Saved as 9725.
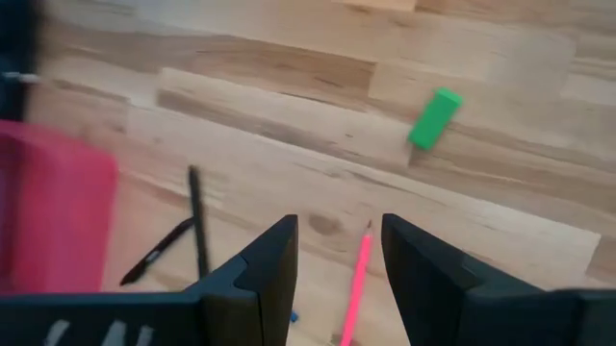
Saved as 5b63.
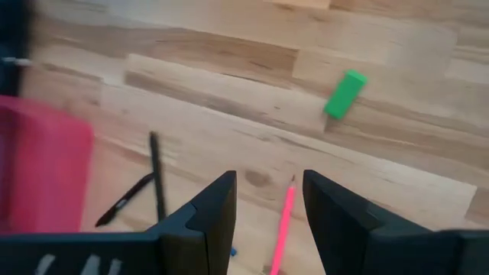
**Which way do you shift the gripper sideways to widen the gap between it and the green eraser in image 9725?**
left

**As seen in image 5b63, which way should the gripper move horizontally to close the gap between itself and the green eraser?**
right

